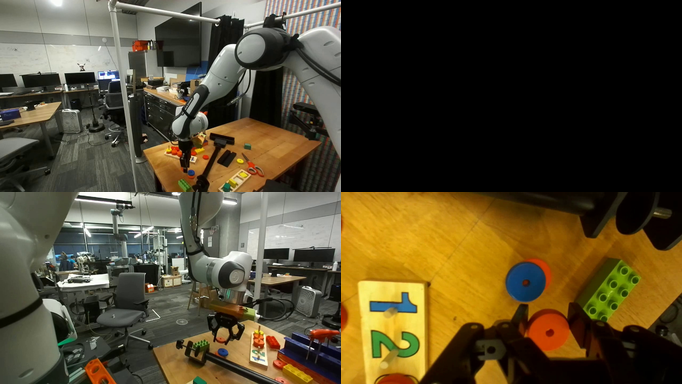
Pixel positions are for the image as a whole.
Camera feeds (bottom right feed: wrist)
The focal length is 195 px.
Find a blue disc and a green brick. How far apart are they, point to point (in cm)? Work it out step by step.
Blue disc: at (524, 281), depth: about 17.6 cm
Green brick: at (607, 293), depth: about 19.0 cm
Offset across the image: about 8.2 cm
Depth offset = 19.0 - 17.6 = 1.4 cm
Distance = sqrt(offset across the image^2 + depth offset^2) = sqrt(8.2^2 + 1.4^2) = 8.3 cm
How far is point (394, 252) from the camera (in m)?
0.17
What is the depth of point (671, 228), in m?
0.15
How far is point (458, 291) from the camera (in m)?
0.19
